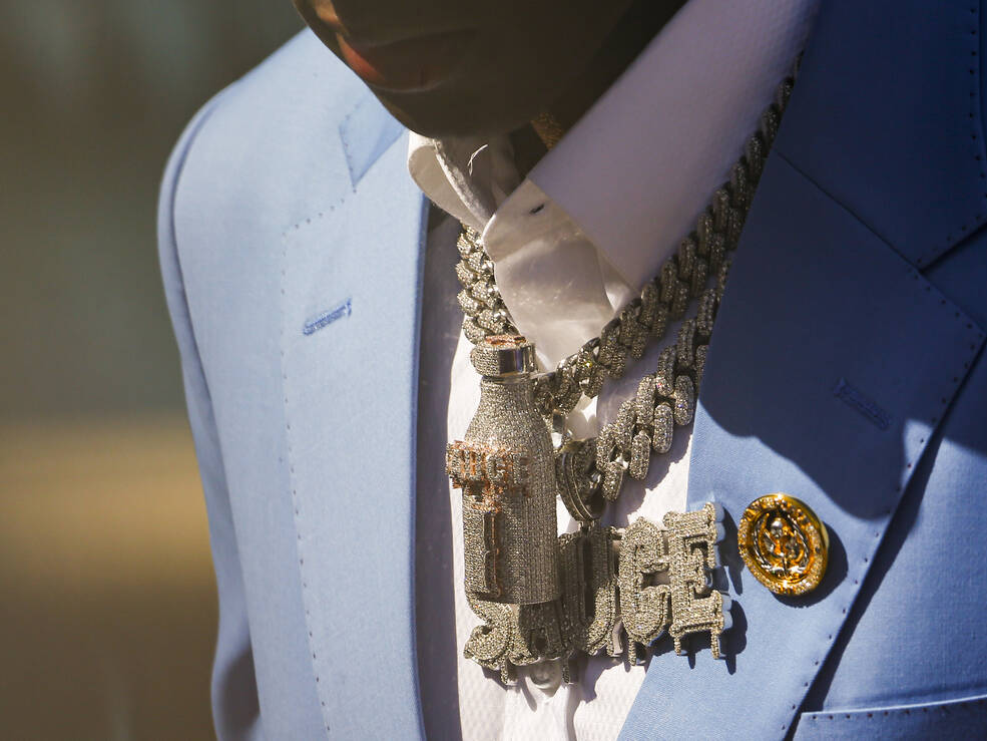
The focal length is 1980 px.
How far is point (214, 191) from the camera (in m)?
0.831
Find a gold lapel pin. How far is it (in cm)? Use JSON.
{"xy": [783, 543], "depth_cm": 61.6}
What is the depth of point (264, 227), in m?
0.803
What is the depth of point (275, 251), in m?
0.794
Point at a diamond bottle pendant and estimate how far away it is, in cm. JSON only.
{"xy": [507, 481], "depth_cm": 65.7}
